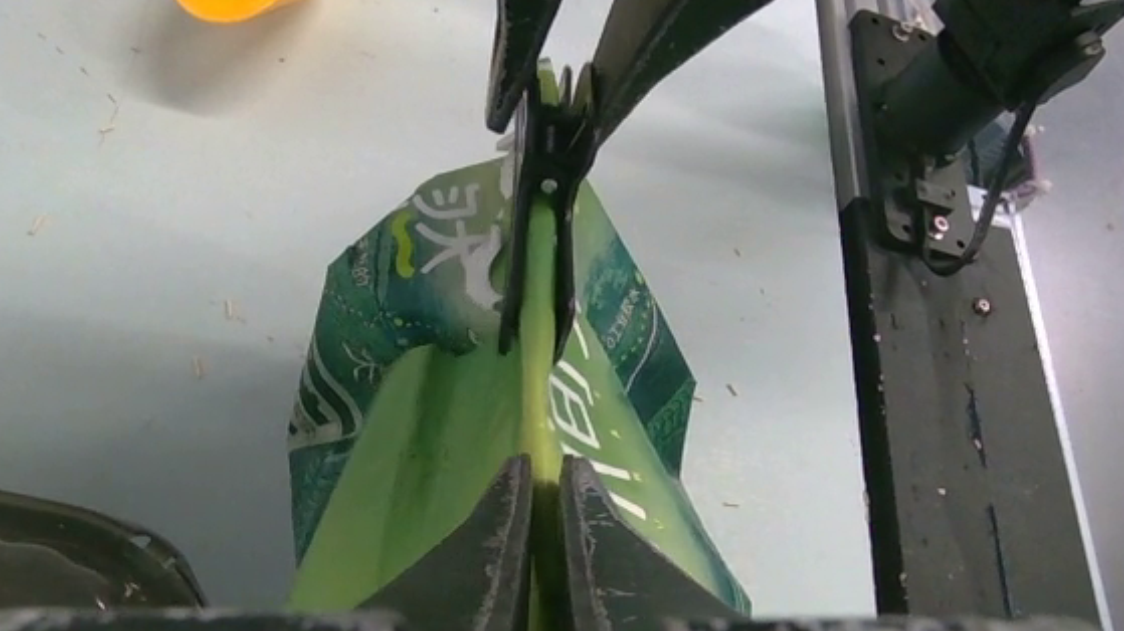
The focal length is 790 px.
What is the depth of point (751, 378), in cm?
41.5
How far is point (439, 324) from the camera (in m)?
0.233
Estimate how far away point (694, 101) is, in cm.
48.6
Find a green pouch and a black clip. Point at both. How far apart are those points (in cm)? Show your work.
Green pouch: pixel (389, 469), depth ≈ 20.5 cm
Black clip: pixel (553, 133), depth ≈ 19.9 cm
Gap in the image plane ≈ 9.6 cm
Depth gap = 20.5 - 19.9 = 0.6 cm
Straight-line distance = √(gap in the image plane² + depth gap²) = √(9.6² + 0.6²) = 9.6 cm
